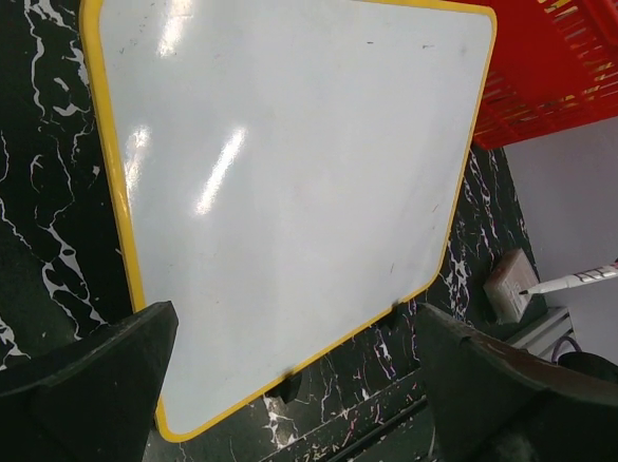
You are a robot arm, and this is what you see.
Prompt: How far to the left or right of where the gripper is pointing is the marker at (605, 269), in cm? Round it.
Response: 24 cm to the right

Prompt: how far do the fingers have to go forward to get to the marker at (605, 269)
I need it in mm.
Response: about 119 mm

